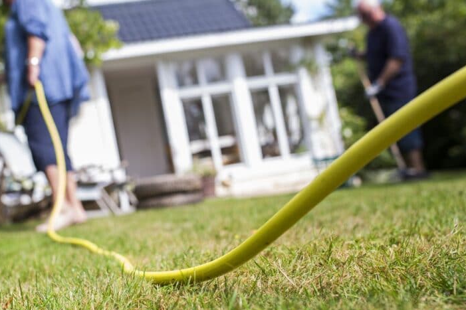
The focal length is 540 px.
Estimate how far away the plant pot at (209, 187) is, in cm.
907.4
